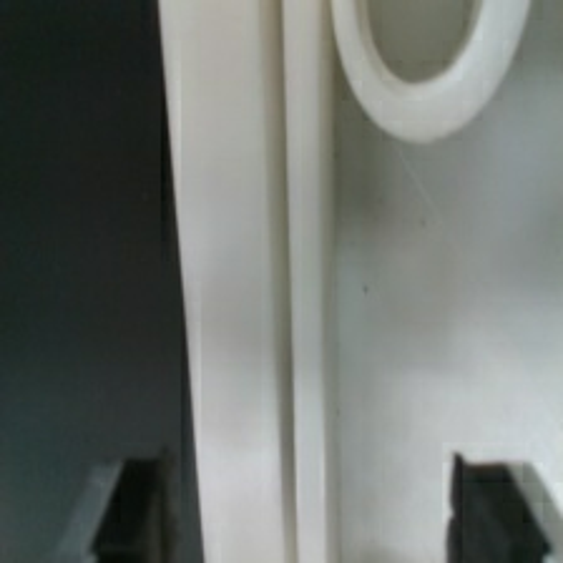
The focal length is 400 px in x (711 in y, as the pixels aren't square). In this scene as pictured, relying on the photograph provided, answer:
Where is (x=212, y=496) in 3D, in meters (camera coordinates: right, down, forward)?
(-0.017, 0.028, 0.091)

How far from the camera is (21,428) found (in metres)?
0.14

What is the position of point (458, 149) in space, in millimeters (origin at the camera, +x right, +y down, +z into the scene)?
(40, -16, 91)

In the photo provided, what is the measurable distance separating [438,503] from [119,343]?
9.6 cm

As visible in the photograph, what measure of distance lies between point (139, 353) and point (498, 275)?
9.9 centimetres

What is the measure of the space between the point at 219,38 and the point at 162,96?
0.125 feet

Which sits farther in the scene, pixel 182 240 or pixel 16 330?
pixel 16 330

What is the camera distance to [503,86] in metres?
0.09

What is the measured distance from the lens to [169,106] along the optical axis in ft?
0.26

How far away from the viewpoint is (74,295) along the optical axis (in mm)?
123

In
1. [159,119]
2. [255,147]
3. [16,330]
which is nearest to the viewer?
[255,147]

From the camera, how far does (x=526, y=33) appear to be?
8.5cm

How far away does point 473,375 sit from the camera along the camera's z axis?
0.10 m

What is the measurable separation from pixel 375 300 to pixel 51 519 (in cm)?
12.2

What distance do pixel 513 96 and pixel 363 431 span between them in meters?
0.06

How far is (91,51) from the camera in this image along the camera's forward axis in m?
0.11

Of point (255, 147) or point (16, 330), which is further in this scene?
point (16, 330)

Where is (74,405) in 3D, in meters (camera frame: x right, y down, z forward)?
(-0.069, 0.024, 0.130)

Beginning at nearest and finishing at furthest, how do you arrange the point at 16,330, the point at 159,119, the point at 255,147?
the point at 255,147 → the point at 159,119 → the point at 16,330

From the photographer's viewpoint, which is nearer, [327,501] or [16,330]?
[327,501]

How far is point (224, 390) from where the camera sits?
0.283ft

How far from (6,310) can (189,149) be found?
3.57 inches

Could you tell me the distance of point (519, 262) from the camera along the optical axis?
0.09 metres
